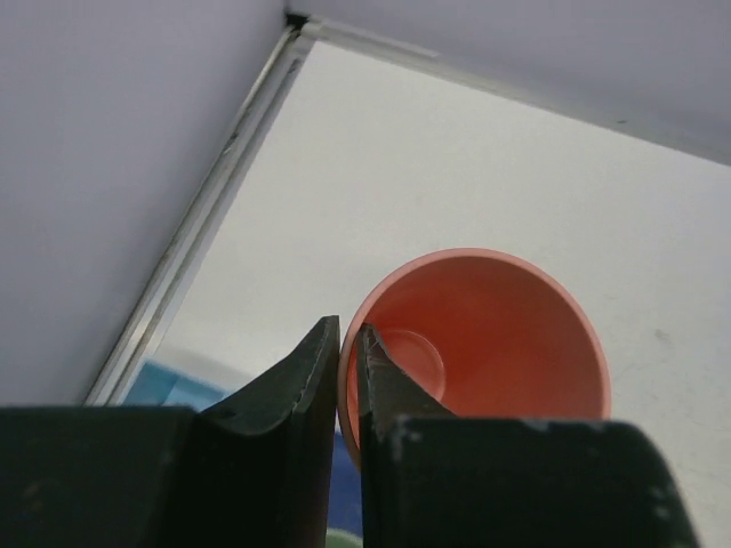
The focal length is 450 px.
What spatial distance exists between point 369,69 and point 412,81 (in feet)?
0.192

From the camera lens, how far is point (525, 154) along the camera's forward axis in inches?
21.47

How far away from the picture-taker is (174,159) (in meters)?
0.467

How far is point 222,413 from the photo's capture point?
72mm

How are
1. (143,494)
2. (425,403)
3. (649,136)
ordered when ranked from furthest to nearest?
1. (649,136)
2. (425,403)
3. (143,494)

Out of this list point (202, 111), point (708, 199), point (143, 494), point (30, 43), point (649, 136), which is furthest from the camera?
point (649, 136)

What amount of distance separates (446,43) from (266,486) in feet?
2.118

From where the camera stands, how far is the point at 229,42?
1.632 feet

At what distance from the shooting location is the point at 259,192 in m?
0.498

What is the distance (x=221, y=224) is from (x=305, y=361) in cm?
41.1

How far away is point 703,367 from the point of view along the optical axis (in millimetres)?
458

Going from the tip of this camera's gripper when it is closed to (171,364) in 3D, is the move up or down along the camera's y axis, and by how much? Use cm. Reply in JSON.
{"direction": "down", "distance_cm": 6.4}

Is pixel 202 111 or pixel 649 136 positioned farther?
pixel 649 136

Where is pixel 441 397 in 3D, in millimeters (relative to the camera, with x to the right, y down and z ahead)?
(37, 56, 212)

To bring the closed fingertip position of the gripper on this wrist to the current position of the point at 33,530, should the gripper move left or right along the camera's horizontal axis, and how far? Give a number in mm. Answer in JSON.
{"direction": "left", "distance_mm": 17}

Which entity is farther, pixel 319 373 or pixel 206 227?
pixel 206 227

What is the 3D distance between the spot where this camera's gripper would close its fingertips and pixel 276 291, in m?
0.318

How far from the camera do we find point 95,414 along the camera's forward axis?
0.112 ft

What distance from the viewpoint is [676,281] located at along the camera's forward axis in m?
0.494

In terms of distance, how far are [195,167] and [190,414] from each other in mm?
529

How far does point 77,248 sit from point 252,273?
0.513 ft

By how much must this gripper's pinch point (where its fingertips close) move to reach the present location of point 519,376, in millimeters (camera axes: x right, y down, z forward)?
(66, 21, 25)

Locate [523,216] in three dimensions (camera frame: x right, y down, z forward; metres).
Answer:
(0.183, -0.072, 0.511)

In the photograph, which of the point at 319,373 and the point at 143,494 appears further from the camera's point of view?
the point at 319,373

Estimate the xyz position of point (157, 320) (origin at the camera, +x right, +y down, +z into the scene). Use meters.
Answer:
(-0.208, 0.042, 0.452)

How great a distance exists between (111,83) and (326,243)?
0.774 feet

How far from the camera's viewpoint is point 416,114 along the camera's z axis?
55.6 cm
